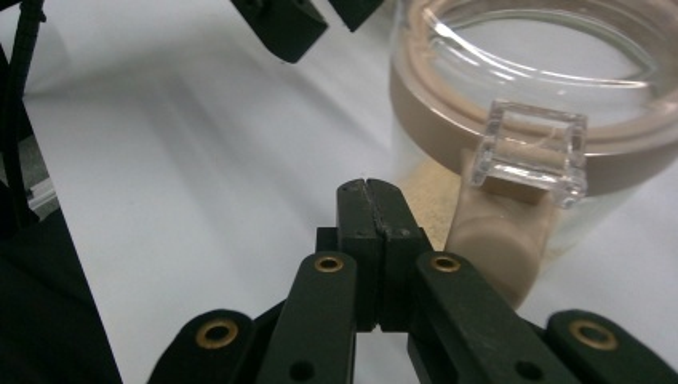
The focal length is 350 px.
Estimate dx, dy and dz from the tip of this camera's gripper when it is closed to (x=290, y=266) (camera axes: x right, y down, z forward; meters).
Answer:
(-0.032, 0.029, 0.054)

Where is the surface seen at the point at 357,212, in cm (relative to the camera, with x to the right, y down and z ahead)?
(0.5, 0.5, 8.6)

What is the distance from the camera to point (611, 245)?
0.150 m

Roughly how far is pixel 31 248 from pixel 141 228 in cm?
11.1

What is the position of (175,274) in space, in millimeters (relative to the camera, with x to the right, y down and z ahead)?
(-81, 41, 172)

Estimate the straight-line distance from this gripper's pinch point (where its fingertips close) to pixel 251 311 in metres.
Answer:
0.081

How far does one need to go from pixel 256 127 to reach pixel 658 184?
0.694 feet

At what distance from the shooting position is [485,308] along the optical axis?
5.8 cm

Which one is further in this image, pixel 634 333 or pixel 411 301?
pixel 634 333

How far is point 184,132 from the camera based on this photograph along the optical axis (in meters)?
0.225

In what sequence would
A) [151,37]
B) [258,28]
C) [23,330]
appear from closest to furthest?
1. [258,28]
2. [23,330]
3. [151,37]

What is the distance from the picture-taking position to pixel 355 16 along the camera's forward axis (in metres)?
0.163

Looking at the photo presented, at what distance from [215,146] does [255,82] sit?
0.057 metres

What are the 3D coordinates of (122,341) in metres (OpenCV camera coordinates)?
(-0.099, 0.069, 0.158)

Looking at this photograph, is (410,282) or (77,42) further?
(77,42)

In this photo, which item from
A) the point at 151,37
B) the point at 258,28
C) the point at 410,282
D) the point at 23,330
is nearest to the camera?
the point at 410,282

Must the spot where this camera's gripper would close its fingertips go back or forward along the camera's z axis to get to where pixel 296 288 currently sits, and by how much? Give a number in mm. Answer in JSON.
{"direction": "back", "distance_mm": 50}

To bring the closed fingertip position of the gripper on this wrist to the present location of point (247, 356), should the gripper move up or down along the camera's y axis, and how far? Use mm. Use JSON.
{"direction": "down", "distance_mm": 18}

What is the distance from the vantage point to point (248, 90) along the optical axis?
237mm

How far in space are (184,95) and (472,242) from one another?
22.9cm

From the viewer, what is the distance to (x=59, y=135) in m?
0.240

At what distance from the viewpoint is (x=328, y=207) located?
0.180 m

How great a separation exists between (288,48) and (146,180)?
0.134 meters

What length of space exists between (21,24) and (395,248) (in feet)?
1.048

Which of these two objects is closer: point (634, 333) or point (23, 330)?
point (634, 333)

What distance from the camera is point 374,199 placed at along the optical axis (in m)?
0.092

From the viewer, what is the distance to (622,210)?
0.516 feet
